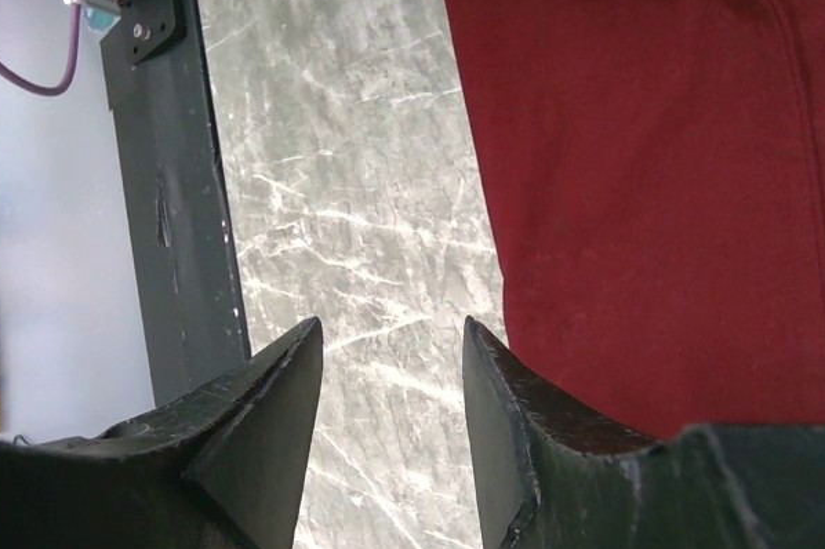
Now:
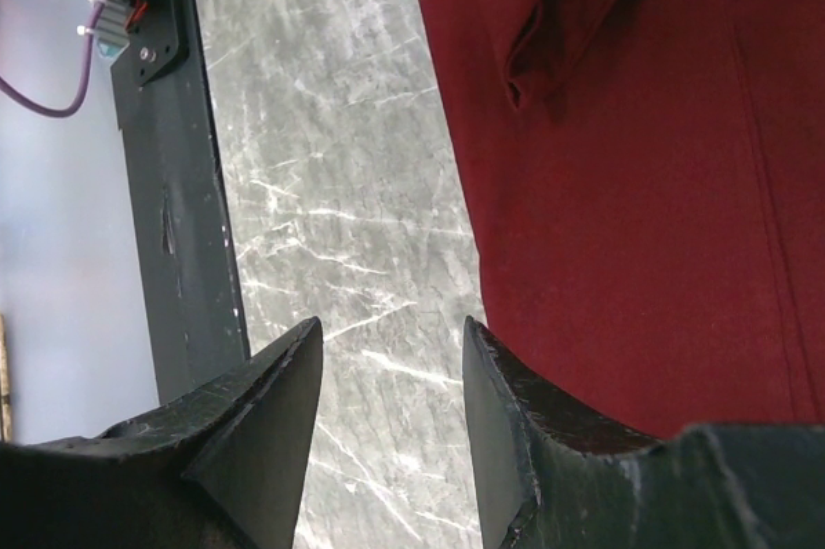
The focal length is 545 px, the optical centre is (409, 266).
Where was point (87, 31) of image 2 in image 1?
[74, 0]
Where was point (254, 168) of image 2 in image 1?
[257, 162]
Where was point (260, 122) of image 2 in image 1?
[263, 112]
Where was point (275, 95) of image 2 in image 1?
[280, 85]
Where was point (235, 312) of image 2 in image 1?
[235, 312]
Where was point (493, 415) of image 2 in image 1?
on the gripper
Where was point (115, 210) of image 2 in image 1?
[106, 195]
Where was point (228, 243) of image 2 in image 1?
[228, 239]
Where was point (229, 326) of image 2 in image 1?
[229, 326]
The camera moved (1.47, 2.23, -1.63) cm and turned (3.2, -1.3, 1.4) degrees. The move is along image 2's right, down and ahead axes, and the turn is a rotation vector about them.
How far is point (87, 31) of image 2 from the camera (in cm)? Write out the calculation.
Match in image 1: (74, 0)
Lens distortion: small
Corrected for the turn = (74, 0) rotated by (-3.2, 1.3, -1.4) degrees = (93, 48)
Disparity in y = 48 - 31 = 17 px
Pixels from centre = 48 - 266 = -218 px
Depth = (focal length × move down - pixels from centre × move ahead) / disparity = (545 × 2.23 - (-218) × (-1.63)) / 17 = (1215.35 - 355.34) / 17 = 860.01 / 17 = 50.6 cm
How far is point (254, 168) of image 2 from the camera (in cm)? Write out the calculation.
Match in image 1: (257, 162)
Lens distortion: small
Corrected for the turn = (257, 162) rotated by (-3.2, 1.3, -1.4) degrees = (269, 197)
Disparity in y = 197 - 168 = 29 px
Pixels from centre = 197 - 266 = -69 px
Depth = (focal length × move down - pixels from centre × move ahead) / disparity = (545 × 2.23 - (-69) × (-1.63)) / 29 = (1215.35 - 112.47) / 29 = 1102.88 / 29 = 38.0 cm
